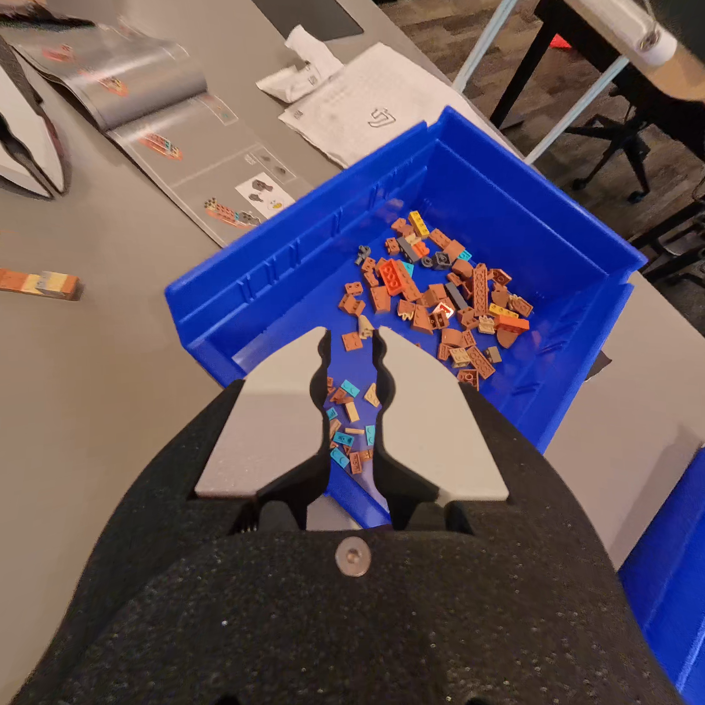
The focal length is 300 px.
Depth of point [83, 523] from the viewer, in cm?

Approximately 20.2cm.

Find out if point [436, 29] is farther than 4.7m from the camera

Nope.

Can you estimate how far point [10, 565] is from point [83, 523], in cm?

Approximately 4.1cm.

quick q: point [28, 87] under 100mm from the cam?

Nope.

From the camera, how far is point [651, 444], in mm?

Approximately 303mm.

